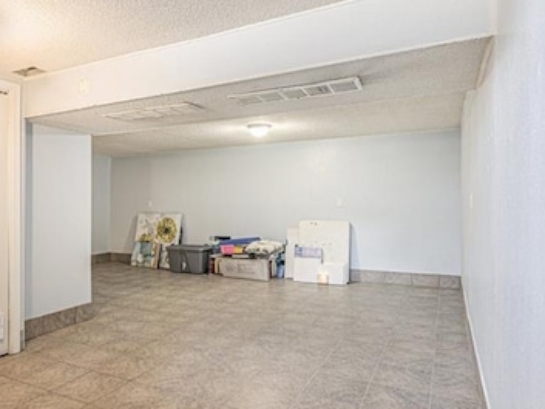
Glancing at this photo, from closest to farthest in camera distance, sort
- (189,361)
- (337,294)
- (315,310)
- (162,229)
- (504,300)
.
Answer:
(504,300), (189,361), (315,310), (337,294), (162,229)

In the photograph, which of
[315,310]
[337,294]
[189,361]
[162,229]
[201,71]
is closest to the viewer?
[201,71]

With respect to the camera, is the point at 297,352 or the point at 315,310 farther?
the point at 315,310

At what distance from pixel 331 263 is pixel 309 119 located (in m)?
2.45

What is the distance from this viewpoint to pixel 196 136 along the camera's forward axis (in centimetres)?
620

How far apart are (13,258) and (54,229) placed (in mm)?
540

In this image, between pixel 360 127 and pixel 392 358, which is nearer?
pixel 392 358

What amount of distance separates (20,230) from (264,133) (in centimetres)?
369

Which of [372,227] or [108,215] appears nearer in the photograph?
[372,227]

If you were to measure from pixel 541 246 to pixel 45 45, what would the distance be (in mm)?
2915

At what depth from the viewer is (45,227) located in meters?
3.54

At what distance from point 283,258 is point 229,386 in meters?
4.19

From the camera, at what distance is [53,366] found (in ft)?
9.56

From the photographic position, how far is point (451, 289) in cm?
607

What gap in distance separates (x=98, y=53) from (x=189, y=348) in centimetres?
249

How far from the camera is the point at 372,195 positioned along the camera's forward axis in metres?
6.56

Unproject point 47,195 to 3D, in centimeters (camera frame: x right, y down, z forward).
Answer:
(-212, -9, 356)

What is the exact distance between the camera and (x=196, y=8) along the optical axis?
222cm

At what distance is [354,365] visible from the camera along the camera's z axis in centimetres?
323

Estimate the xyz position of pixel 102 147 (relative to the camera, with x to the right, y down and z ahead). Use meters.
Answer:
(-3.04, -1.01, 6.86)

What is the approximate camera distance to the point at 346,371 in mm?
3107

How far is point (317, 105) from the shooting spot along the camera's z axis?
3287 millimetres

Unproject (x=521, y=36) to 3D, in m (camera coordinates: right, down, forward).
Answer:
(0.75, -0.52, 1.35)
